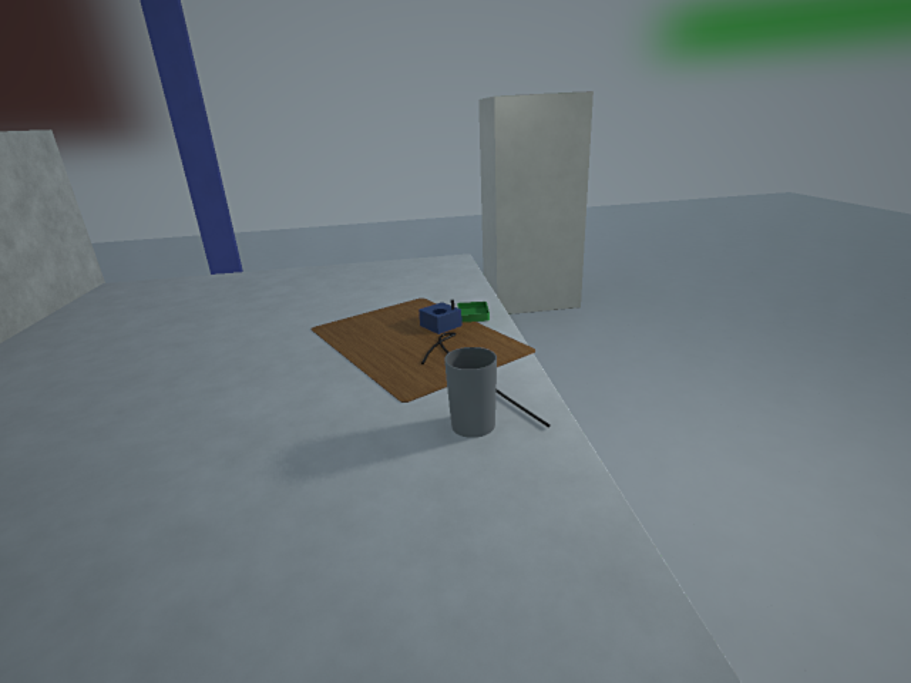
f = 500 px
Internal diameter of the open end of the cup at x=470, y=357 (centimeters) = 6.5
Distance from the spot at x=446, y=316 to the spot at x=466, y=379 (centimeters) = 37.5
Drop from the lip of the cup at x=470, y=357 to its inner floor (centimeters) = 10.3
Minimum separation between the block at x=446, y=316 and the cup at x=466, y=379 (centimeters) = 29.4
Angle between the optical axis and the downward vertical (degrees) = 66
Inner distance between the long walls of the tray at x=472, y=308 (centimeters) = 6.2
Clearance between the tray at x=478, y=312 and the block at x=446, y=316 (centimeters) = 0.9
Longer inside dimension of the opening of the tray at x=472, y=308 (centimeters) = 7.3
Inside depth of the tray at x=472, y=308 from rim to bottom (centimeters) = 1.4
